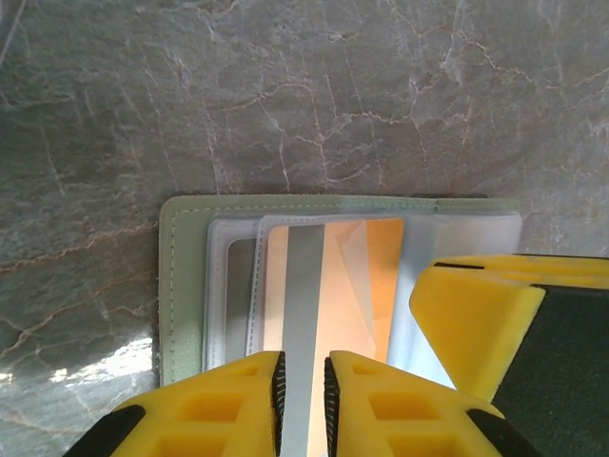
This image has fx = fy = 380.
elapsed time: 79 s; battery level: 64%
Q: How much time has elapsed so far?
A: 79 s
Q: Does the camera see the spot at pixel 239,191 from a shorter distance than the spot at pixel 40,127?
A: Nope
Q: camera to the orange card near 353,287 distance pls
A: 12.7 cm
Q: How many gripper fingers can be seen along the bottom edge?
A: There are two gripper fingers along the bottom edge.
Q: what is the distance from camera to the spot at pixel 442,89 minus the distance to the spot at pixel 327,76
A: 2.7 cm
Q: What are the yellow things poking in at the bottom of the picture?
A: Gripper fingers
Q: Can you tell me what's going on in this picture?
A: A yellow and black gripper is held over an open green card holder with clear sleeves, lying on a grey marbled surface.
